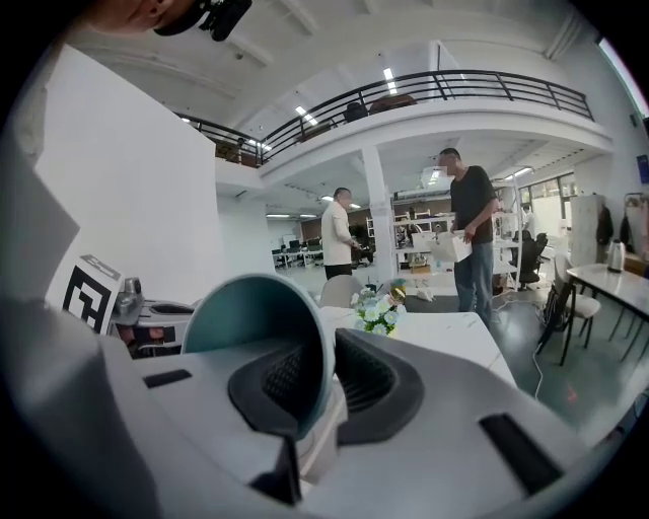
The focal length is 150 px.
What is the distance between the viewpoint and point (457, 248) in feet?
3.31

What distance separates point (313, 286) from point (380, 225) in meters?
2.43

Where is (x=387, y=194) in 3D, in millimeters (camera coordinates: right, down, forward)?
(864, -873, 2053)

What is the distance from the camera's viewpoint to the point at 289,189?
3868 mm

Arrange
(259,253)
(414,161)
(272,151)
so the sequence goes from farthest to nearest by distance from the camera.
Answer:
(259,253) → (272,151) → (414,161)

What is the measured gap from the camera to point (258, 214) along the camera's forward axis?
4466mm

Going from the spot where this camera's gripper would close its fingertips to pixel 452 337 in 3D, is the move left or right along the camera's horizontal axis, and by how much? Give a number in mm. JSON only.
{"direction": "right", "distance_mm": 416}

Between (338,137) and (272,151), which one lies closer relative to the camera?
(338,137)

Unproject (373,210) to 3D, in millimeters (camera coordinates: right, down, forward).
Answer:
(662, -641, 2137)

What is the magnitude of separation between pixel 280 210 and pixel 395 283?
4.82m

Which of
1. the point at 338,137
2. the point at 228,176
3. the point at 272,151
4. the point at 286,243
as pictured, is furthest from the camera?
the point at 286,243

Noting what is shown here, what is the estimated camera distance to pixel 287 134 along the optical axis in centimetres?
299.9

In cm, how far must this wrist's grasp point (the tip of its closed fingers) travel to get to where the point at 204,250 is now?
122.1

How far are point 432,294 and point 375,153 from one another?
233.4cm

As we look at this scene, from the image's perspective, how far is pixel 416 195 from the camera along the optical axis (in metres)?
2.08

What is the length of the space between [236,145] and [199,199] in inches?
114.65

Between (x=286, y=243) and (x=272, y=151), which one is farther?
(x=286, y=243)

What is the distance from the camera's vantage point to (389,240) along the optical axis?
2102 millimetres

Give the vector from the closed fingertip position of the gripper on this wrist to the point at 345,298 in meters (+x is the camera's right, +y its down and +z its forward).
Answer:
(0.127, 0.265, 0.952)

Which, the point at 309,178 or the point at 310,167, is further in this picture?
the point at 309,178

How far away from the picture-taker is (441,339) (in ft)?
1.28

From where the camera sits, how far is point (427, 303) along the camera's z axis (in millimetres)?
1886

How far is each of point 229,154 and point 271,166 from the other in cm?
129.4

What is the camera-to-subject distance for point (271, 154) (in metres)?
3.38

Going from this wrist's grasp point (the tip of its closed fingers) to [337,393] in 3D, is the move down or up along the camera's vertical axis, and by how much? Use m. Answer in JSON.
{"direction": "down", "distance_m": 0.271}

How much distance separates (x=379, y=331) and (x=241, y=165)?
3.58 metres

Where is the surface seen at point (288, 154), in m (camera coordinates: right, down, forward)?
(-0.767, -1.909, 2.569)
